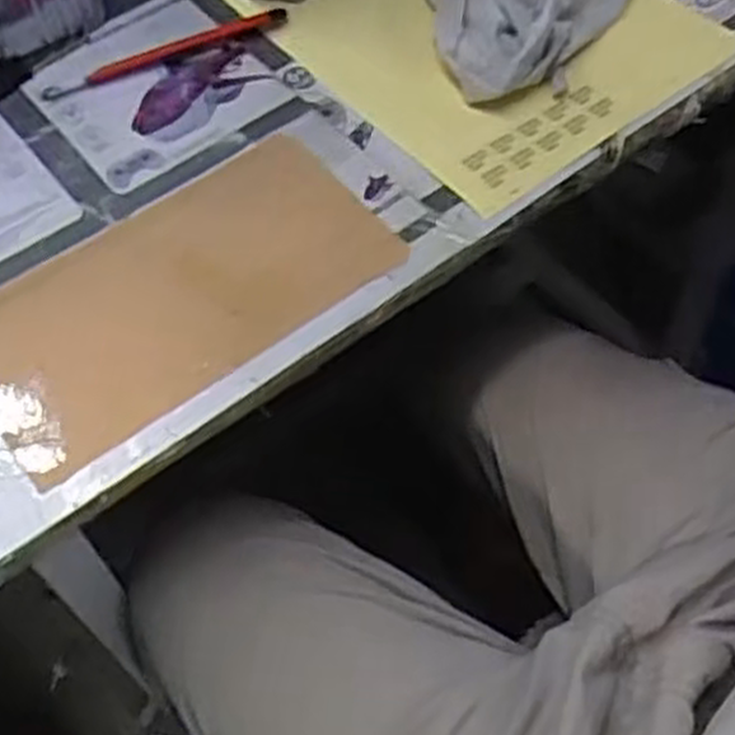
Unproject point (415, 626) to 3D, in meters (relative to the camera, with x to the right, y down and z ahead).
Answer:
(0.027, 0.146, 0.556)

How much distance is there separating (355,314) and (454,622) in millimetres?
218

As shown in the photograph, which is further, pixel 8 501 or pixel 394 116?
pixel 394 116

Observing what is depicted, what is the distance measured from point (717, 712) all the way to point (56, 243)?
15.90 inches

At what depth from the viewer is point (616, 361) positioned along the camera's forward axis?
0.666 meters

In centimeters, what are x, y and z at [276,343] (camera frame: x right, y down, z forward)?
(-4.3, -1.1, 45.4)

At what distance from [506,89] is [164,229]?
20.0 cm

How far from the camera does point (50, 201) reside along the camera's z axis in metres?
0.509

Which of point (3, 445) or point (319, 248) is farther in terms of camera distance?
point (319, 248)

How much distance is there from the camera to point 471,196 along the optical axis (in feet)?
1.642

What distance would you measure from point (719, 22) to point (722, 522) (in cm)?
29.6

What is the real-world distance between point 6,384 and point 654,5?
429 millimetres

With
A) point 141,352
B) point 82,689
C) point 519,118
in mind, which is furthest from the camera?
point 82,689

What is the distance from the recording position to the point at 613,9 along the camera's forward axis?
0.569m

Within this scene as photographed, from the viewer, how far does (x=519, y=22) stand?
1.794ft

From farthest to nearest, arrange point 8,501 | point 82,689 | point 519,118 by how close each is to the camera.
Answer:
1. point 82,689
2. point 519,118
3. point 8,501

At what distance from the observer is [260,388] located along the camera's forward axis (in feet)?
1.464

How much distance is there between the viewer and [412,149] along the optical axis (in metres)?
0.520

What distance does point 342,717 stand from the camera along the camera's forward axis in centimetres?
49.6

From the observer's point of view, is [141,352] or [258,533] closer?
[141,352]

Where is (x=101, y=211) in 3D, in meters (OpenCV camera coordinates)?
(-0.140, -0.082, 0.506)

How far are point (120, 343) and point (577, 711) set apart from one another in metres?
0.293

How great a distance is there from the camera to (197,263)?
0.484 meters
